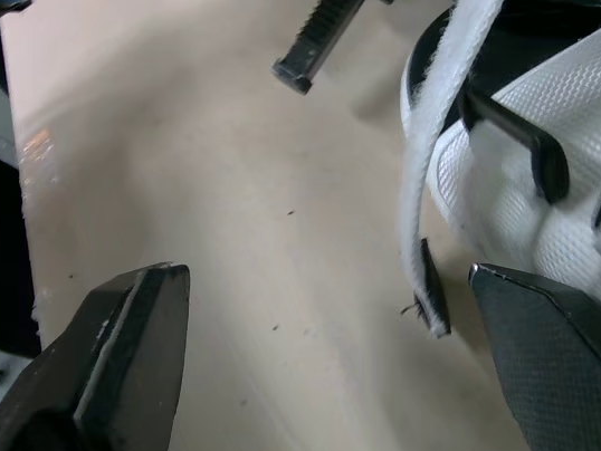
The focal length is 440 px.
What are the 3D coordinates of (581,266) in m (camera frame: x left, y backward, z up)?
(-0.057, -0.089, -0.008)

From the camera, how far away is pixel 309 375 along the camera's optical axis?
0.409 ft

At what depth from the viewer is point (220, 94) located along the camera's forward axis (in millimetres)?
202

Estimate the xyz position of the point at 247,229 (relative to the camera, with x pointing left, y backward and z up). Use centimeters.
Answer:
(2.0, -15.9, -0.2)

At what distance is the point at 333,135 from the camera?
0.546 ft

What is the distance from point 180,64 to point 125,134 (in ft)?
0.155

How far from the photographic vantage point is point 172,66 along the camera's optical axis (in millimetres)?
226

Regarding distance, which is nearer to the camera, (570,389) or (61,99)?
(570,389)

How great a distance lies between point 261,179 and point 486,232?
85mm

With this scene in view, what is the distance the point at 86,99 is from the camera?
0.242 meters

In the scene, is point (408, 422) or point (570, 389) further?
point (408, 422)

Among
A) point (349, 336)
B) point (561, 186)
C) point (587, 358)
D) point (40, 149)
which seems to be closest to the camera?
point (587, 358)

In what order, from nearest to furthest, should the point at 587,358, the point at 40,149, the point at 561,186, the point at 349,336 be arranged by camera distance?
the point at 587,358 → the point at 561,186 → the point at 349,336 → the point at 40,149

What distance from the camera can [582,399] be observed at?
0.214 ft

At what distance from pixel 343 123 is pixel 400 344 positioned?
0.087 m

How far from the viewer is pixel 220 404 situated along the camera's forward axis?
129 millimetres

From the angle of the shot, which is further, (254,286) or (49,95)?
(49,95)

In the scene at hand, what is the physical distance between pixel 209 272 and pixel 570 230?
4.36 inches

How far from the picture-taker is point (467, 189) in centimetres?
12.0

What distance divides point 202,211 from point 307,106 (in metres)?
0.060

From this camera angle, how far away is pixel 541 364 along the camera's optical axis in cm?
7.5

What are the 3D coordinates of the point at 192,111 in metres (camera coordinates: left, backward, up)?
(0.051, -0.203, 0.054)
